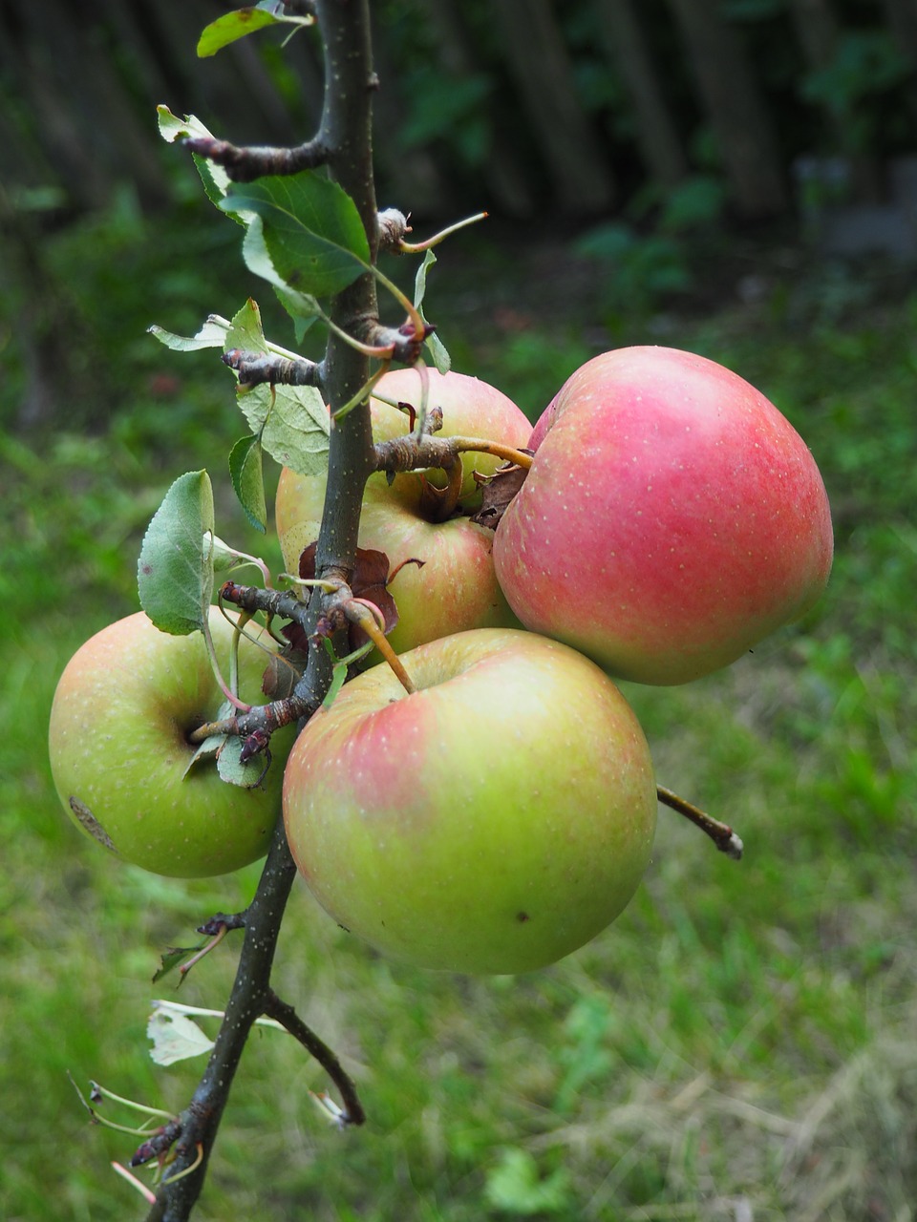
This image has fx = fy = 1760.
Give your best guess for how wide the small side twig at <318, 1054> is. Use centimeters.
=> 0.4
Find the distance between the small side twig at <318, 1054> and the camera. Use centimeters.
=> 42.3
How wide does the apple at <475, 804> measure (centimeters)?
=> 7.3
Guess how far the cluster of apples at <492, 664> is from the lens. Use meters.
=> 0.357
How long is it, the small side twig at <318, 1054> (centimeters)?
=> 3.9
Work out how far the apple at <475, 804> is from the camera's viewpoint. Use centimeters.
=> 34.2
